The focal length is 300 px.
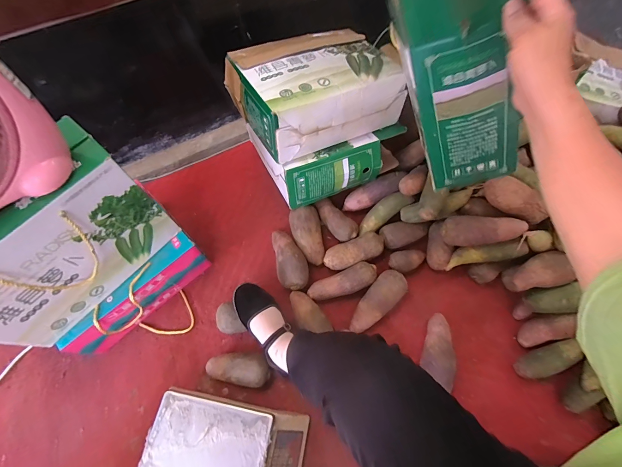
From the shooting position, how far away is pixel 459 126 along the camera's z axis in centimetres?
45.6

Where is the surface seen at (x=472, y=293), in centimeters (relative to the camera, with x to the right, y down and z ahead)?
(42.0, 15.5, 77.8)

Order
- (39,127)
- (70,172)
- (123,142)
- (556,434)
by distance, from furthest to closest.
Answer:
(123,142), (556,434), (70,172), (39,127)

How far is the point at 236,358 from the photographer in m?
0.692

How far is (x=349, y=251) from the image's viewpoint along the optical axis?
77.8cm

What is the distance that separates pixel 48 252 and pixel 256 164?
588 millimetres

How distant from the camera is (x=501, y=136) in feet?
1.530

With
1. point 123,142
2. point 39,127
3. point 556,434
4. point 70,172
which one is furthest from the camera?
point 123,142

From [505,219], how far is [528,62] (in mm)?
492

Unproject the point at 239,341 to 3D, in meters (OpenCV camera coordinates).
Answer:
(-0.178, 0.270, 0.750)

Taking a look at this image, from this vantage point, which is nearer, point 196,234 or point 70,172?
point 70,172

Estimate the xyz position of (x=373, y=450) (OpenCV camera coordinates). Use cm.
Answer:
(6.6, 23.0, 31.8)

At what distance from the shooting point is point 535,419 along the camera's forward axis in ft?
2.221

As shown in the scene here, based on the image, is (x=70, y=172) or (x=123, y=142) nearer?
(x=70, y=172)

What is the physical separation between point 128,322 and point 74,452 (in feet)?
0.943

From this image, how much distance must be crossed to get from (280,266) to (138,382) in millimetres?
429

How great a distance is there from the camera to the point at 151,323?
76.7cm

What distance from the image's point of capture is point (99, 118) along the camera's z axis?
74.7 centimetres

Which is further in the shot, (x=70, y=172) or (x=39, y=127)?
(x=70, y=172)

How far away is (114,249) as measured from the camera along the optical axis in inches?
23.45

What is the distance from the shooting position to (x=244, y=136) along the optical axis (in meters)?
1.012

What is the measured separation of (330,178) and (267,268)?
30.1 cm

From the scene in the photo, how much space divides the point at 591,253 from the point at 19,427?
1.098 metres
